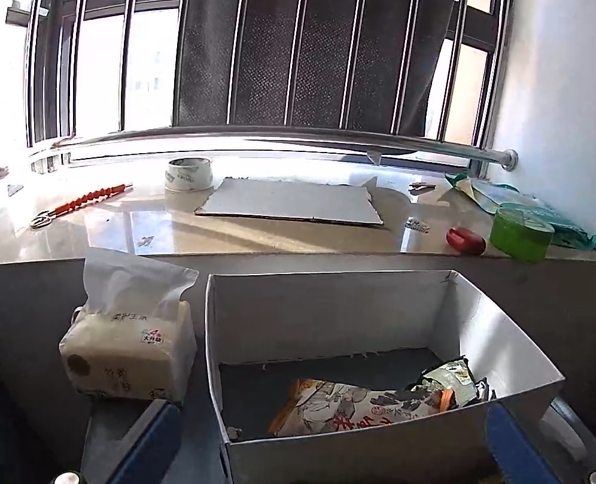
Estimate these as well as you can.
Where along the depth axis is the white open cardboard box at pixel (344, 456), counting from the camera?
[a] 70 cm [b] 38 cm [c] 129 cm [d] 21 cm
d
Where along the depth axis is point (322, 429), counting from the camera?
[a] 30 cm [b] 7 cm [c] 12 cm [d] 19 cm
a
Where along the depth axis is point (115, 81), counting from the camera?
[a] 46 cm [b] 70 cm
b
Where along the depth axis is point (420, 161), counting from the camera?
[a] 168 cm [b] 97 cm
b
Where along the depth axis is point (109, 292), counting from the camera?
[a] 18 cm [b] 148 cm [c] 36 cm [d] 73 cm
c
